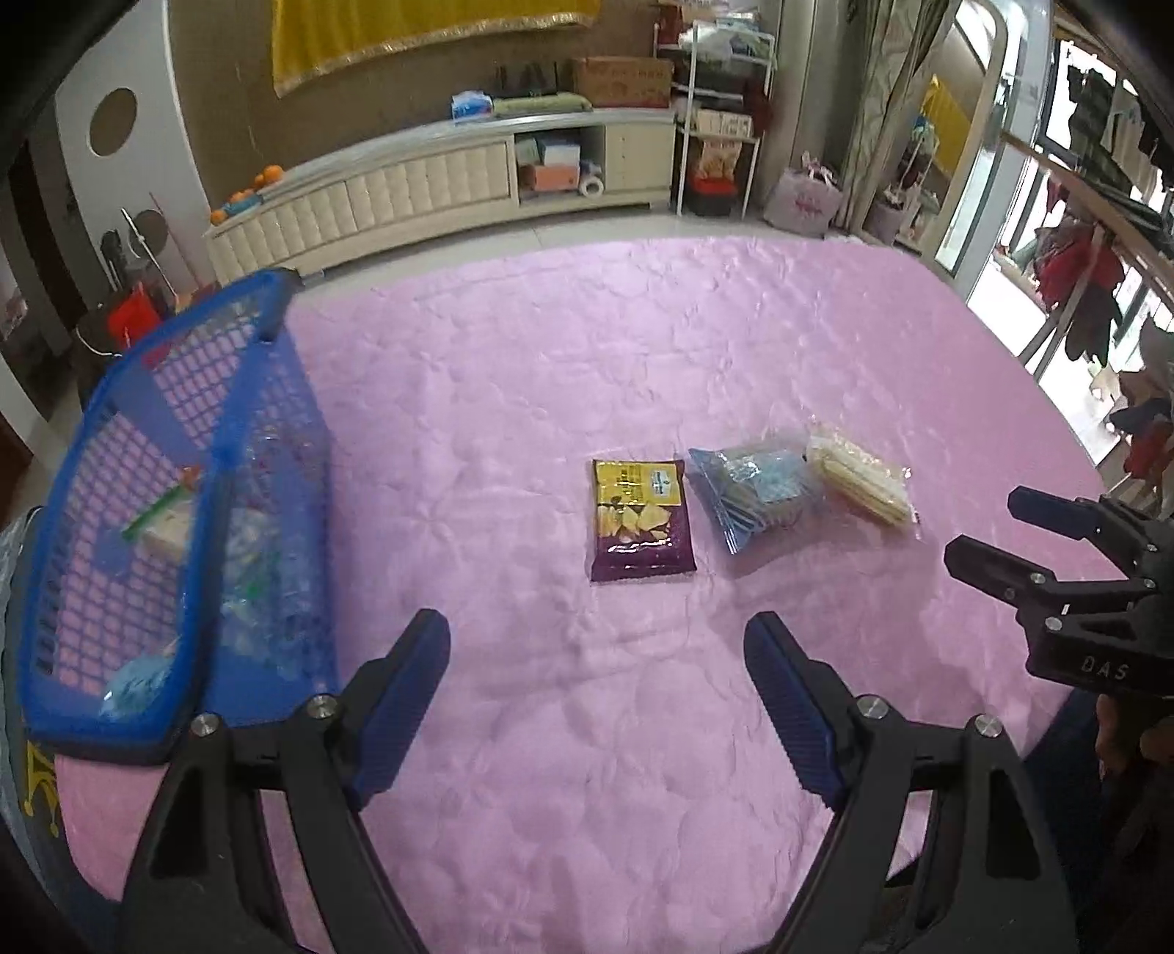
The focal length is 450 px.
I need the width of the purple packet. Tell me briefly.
In reality, the purple packet is 4.8 cm wide.

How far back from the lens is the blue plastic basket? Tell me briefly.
The blue plastic basket appears at a camera distance of 22.0 cm.

